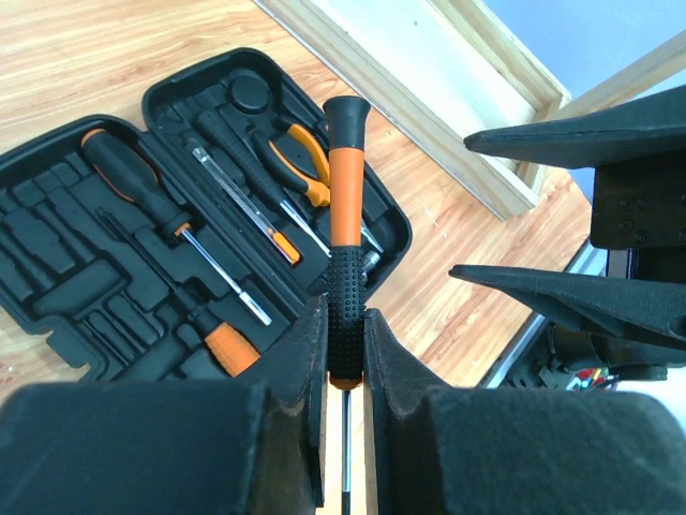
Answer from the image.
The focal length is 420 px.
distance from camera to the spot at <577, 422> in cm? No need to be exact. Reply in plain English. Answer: The z-distance from the camera to the spot at <577, 422> is 3 cm.
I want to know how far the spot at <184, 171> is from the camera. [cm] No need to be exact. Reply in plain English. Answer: The camera's distance to the spot at <184, 171> comes out to 33 cm.
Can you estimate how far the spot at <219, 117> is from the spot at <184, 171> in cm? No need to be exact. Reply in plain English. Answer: The spot at <184, 171> and the spot at <219, 117> are 7 cm apart.
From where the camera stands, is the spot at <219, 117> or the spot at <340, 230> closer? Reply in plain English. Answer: Between the spot at <219, 117> and the spot at <340, 230>, the one that comes first in depth is the spot at <340, 230>.
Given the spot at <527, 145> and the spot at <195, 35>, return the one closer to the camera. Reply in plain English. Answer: For the spot at <527, 145> versus the spot at <195, 35>, closer to the camera is the spot at <527, 145>.
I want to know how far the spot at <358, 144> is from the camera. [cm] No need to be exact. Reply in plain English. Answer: In camera coordinates, the spot at <358, 144> has a depth of 13 cm.
